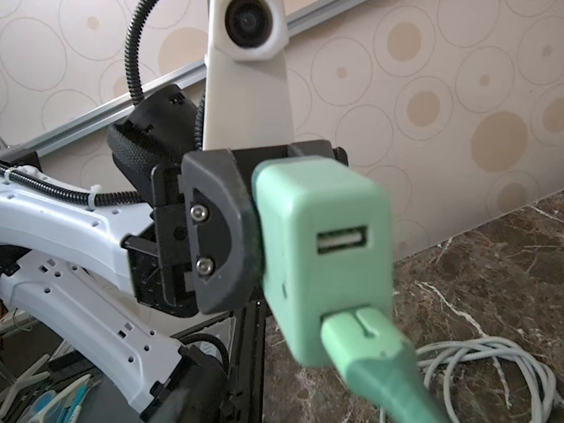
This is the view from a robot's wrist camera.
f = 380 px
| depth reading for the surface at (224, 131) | 184 mm |
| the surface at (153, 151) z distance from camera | 245 mm |
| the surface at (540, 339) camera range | 442 mm |
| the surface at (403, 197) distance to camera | 710 mm |
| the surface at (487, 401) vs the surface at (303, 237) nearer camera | the surface at (303, 237) |
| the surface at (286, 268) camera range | 87 mm |
